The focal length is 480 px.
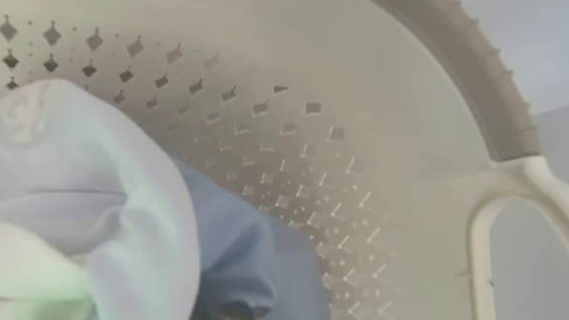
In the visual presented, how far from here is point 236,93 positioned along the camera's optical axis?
142mm

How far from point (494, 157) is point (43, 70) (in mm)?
115

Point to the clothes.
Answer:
(62, 240)

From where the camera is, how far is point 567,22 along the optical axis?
21.2 centimetres

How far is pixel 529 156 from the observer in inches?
4.62

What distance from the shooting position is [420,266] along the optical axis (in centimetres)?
13.4

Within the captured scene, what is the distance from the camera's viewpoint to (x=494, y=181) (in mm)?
120

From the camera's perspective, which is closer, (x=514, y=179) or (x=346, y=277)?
(x=514, y=179)

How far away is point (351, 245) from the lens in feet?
0.492

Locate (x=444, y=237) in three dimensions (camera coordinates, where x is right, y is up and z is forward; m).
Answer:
(0.038, -0.019, 0.129)

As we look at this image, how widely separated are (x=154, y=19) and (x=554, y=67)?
21.5cm

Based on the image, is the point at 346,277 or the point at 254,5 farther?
the point at 346,277

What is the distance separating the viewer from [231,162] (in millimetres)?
169

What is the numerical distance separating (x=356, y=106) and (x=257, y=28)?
1.28 inches

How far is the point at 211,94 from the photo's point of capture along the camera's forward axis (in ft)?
0.469

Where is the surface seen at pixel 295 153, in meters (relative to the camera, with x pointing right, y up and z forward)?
(0.003, 0.002, 0.152)
